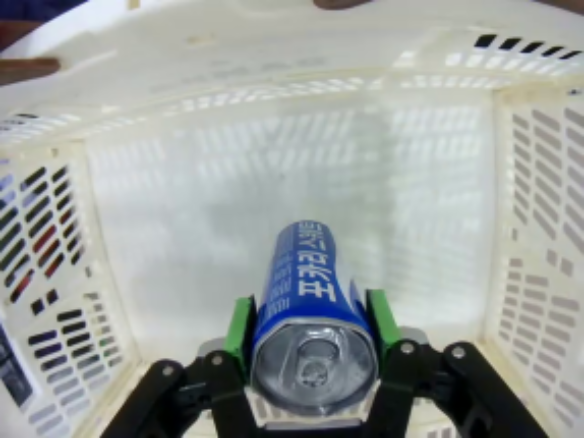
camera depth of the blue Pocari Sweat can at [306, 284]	130 mm.
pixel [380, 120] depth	235 mm.
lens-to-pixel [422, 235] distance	256 mm.
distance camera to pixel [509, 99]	201 mm.
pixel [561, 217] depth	160 mm.
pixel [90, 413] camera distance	216 mm.
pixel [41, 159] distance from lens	203 mm.
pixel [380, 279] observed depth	268 mm.
